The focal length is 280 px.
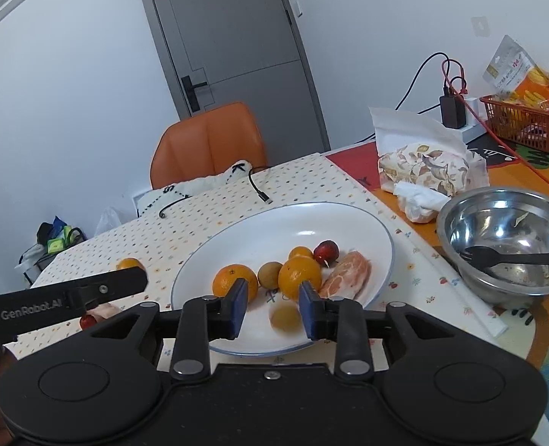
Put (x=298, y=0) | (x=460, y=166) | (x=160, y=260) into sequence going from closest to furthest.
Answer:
(x=460, y=166) → (x=160, y=260) → (x=298, y=0)

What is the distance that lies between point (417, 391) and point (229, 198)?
517 mm

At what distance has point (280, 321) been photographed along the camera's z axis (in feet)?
0.75

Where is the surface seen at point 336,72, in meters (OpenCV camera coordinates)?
(0.334, -0.809, 1.352)

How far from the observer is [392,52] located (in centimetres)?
84.7

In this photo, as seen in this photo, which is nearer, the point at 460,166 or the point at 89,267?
the point at 460,166

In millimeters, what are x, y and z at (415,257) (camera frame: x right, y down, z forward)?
(133, 33, 244)

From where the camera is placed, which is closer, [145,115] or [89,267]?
[89,267]

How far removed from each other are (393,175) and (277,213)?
16.7cm

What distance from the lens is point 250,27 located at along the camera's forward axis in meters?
1.48

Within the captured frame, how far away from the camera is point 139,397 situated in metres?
0.04

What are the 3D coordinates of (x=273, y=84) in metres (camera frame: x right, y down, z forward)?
(-0.005, -0.887, 1.666)

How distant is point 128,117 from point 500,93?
186.8 centimetres

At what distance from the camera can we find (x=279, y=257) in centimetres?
31.0

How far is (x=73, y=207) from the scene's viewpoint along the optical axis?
166.8 cm

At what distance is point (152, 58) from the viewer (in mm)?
1432

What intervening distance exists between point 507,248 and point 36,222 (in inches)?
98.22

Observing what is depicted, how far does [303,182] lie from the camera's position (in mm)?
503

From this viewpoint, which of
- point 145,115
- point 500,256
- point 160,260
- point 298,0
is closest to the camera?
point 500,256

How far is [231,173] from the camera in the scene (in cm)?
90.4

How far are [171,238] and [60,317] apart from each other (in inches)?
14.65

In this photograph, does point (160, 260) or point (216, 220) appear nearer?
point (160, 260)

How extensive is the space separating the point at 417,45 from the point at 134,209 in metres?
1.85
